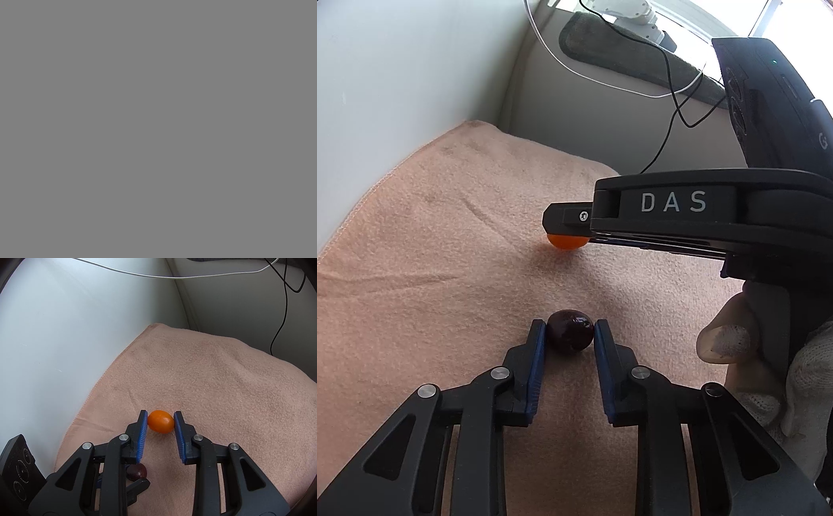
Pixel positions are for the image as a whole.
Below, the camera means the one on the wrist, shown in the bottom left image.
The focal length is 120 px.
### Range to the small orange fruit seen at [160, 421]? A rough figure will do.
12 centimetres.

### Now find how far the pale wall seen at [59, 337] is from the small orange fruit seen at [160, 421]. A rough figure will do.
18 centimetres.

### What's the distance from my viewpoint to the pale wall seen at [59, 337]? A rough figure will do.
12 centimetres.

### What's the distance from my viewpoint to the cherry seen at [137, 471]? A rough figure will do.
10 centimetres.

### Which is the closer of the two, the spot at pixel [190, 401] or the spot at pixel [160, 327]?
The spot at pixel [190, 401].

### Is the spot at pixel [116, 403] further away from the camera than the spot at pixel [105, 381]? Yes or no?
No.

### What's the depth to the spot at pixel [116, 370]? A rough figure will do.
21 centimetres.

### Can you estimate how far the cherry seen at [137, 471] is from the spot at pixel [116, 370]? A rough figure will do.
16 centimetres.

